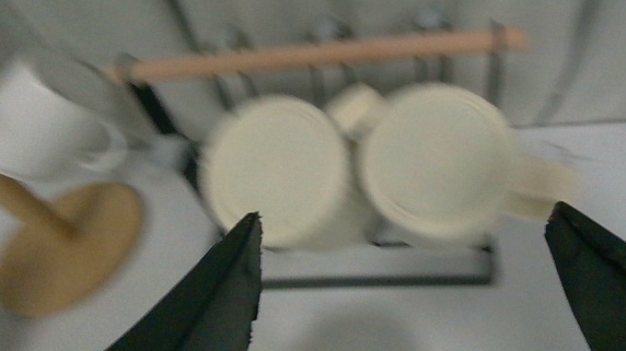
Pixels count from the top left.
How far should I advance the hand so its fingertips are level with the cup located at (49,135)?
A: 16 cm
B: 27 cm
Answer:
A
On which side, left or right, of the fingers is the cup located at (49,135)?
A: right
B: left
Answer:
B
